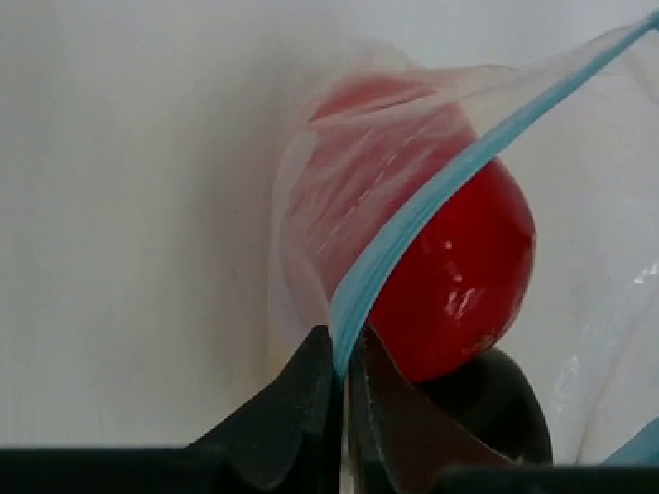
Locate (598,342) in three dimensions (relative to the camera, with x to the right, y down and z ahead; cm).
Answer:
(16.8, 5.9, 39.9)

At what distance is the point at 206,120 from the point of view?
0.912 feet

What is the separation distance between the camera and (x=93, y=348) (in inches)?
9.56

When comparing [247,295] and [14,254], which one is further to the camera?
[247,295]

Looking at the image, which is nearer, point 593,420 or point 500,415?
point 500,415

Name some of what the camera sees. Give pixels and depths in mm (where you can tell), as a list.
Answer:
- shiny red ball (462, 266): 171 mm
- clear zip-top bag (628, 191)

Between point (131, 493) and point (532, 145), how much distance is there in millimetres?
383

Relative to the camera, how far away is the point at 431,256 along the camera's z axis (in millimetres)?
169

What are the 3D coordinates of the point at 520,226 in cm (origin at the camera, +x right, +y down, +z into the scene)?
(5.4, -0.6, 18.3)

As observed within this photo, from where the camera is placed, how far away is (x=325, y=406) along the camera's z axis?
9.7cm

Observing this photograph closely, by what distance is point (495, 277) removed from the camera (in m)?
0.176

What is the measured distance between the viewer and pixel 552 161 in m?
0.394

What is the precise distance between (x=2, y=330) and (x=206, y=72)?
0.133m

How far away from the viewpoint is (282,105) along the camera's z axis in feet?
0.979

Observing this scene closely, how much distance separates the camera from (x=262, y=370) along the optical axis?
278 mm

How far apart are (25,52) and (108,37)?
0.033 m

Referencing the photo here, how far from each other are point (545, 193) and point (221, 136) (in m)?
0.206

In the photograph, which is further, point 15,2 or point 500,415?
point 15,2
